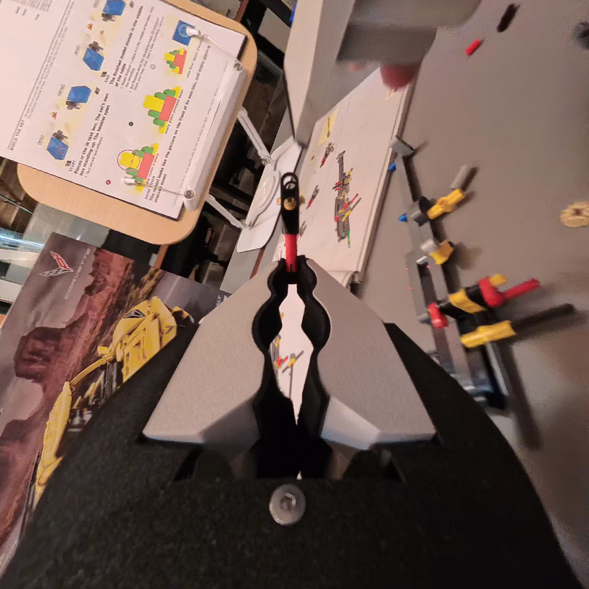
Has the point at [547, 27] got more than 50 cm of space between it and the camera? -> no
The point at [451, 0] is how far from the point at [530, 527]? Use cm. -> 14.7
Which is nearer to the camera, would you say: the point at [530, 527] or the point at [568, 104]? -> point at [530, 527]
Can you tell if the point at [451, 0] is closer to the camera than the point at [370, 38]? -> yes
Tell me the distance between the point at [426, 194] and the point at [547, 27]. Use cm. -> 11.5
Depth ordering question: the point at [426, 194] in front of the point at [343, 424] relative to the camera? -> no
